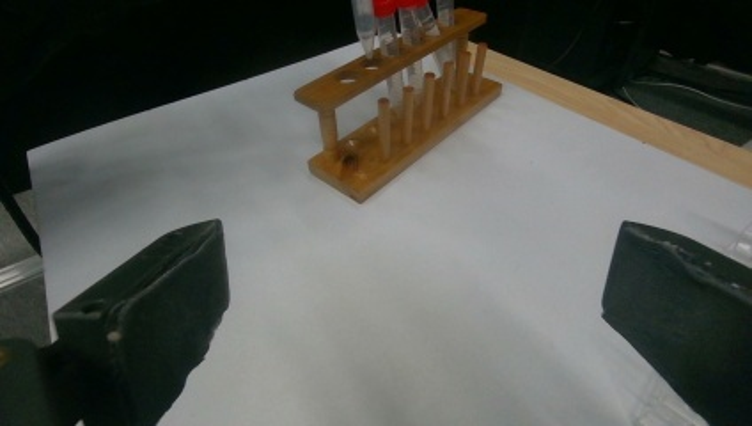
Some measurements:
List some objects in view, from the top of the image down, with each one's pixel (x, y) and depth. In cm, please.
- clear plastic test tube: [410, 27]; 35.1 cm
- clear plastic test tube: [430, 29]; 36.8 cm
- clear plastic test tube: [394, 96]; 36.6 cm
- wooden test tube rack: [364, 162]; 34.8 cm
- white paper sheet: [467, 290]; 26.7 cm

